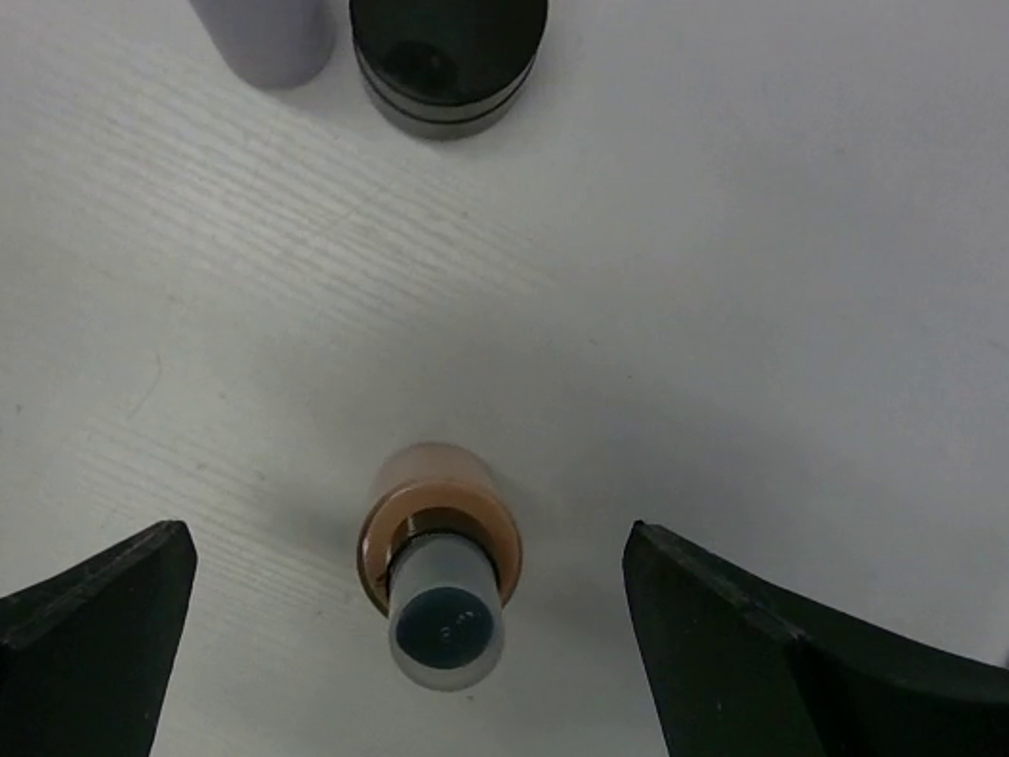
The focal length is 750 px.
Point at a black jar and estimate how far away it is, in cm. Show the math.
Pixel: (449, 44)
Opposite edges: (357, 57), (536, 57)
Size in the image = 536 - 357 = 179 px
Physical size ≈ 4.0 cm
Distance = focal length × physical size / size in the image = 750 × 4.0 / 179 = 16.8 cm
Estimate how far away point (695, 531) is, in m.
0.213
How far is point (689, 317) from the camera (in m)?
0.205
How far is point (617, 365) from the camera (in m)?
0.207
